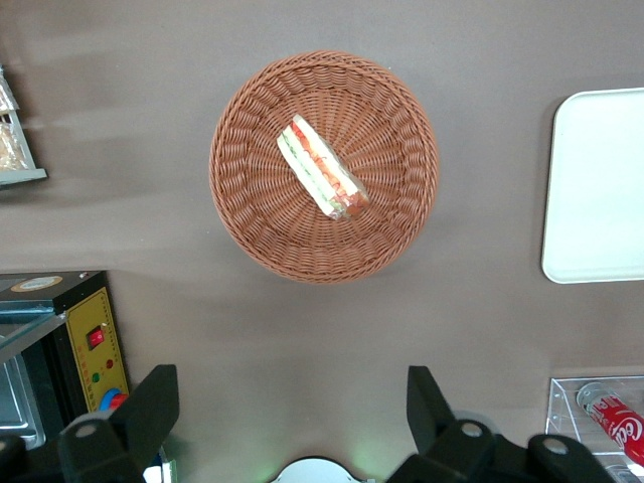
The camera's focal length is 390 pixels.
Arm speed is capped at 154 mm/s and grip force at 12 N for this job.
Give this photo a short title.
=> Wrapped sandwich in a wicker basket
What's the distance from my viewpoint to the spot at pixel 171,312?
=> 62.4 cm
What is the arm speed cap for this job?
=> The arm speed is capped at 154 mm/s.
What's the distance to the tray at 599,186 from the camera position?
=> 54.3 cm
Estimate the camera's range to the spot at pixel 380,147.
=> 52.4 cm
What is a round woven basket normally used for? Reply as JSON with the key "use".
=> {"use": "holding or serving food and other small items"}
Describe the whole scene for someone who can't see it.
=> A grey surface is seen from above, with a wrapped sandwich in a round brown basket near the middle top and a plain white tray on the right. A black machine with a yellow control panel sits at the lower left, and a red Coca-Cola bottle lies in a clear container at the lower right. Two dark gripper fingers reach in from the bottom edge.
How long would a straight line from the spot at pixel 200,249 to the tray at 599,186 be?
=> 58.2 cm
